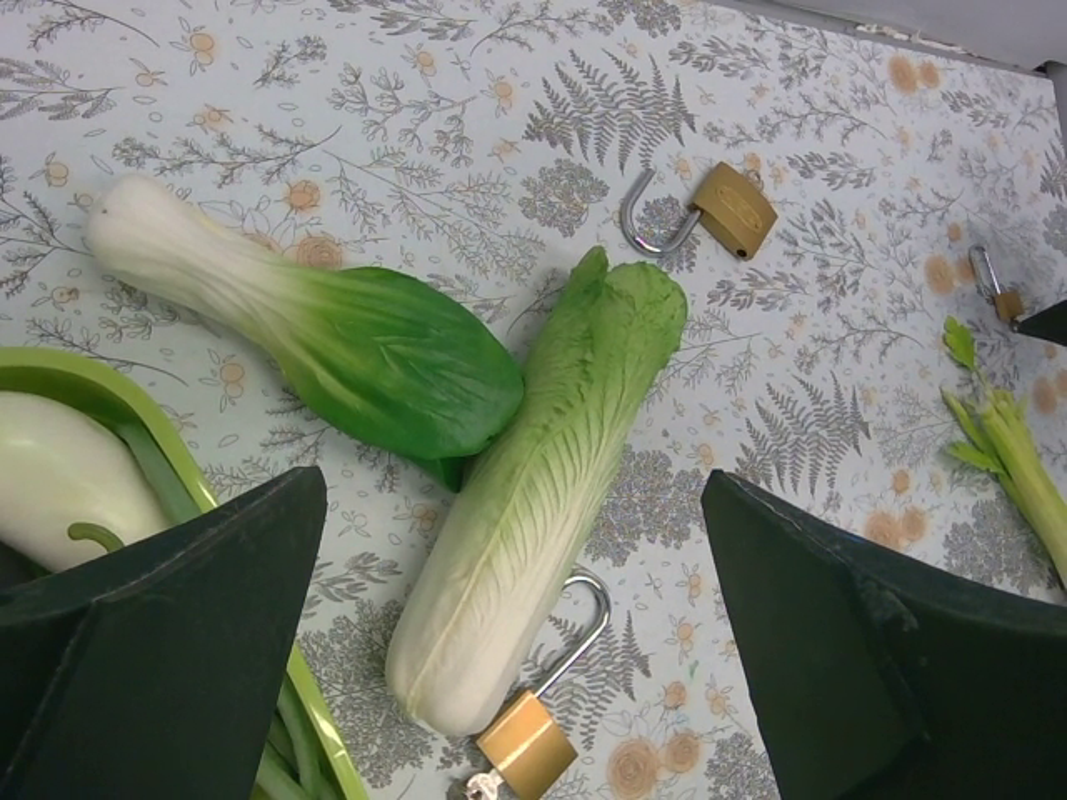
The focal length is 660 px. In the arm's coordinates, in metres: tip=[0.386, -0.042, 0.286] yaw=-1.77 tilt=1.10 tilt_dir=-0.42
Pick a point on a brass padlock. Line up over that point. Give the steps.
Brass padlock: pixel (527, 749)
Going straight down, the gripper lands at: (342, 508)
Offset right in the image ≈ 0.116 m
Offset up in the image ≈ -0.145 m
Image right, in the arm's axes = (cos(yaw), sin(yaw)) = (cos(-1.77), sin(-1.77)) = (-0.198, -0.980)
Image up, in the arm's axes = (-sin(yaw), cos(yaw)) = (0.980, -0.198)
Move = offset right × image right + offset up × image up = 0.116 × (-0.198, -0.980) + (-0.145) × (0.980, -0.198) = (-0.165, -0.085) m
Target = tip + move = (0.386, -0.042) + (-0.165, -0.085) = (0.221, -0.127) m
Length of the move = √((-0.165)² + (-0.085)²) = 0.186 m
Lined up already (within 0.02 m)? 0.186 ≥ 0.02, so no
